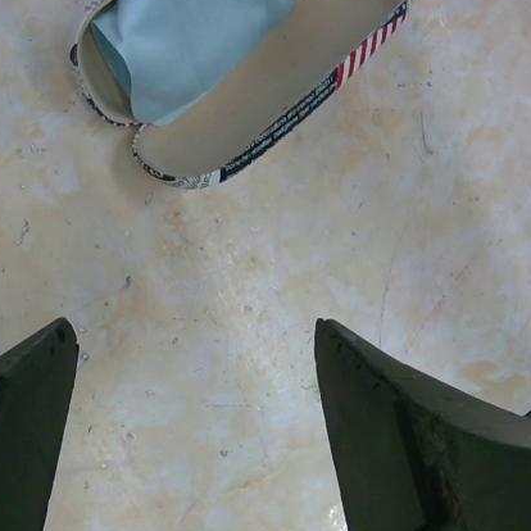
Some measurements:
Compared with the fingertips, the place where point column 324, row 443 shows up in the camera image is lower.
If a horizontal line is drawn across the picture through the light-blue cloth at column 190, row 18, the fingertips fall below it.
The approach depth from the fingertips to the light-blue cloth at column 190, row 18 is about 0.142 m.
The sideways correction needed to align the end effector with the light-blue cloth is 0.003 m to the left.
